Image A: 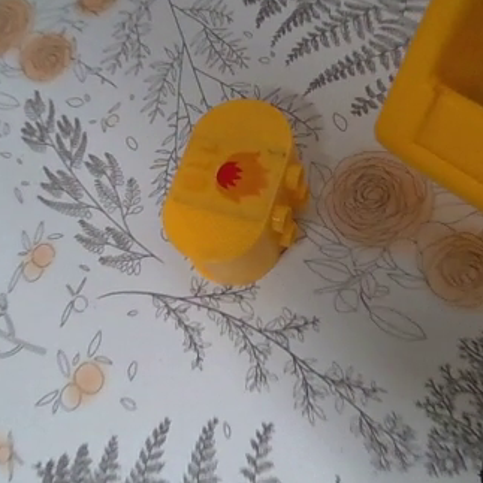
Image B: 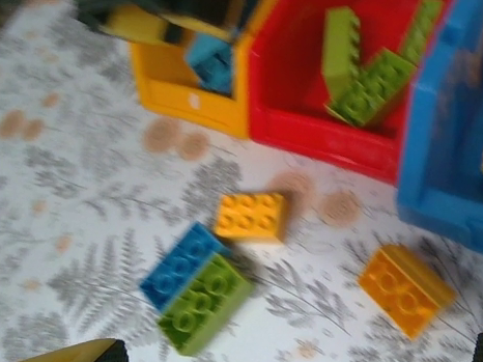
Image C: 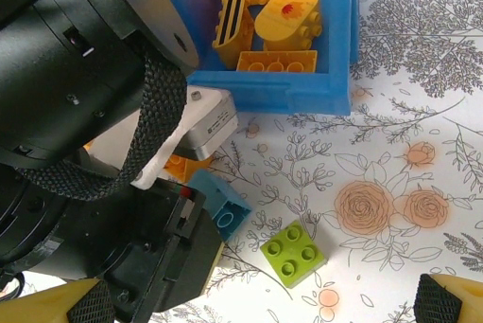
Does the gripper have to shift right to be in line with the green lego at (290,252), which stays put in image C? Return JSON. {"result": true}
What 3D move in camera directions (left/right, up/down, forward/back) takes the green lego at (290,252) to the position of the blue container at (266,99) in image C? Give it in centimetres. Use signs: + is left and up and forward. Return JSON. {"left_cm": 1.6, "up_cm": 10.4, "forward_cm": 2.7}
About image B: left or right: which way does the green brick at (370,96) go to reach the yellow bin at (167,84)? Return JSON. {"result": "left"}
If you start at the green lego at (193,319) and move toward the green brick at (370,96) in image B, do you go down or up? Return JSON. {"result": "up"}
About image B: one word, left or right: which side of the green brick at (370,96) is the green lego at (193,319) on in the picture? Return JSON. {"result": "left"}
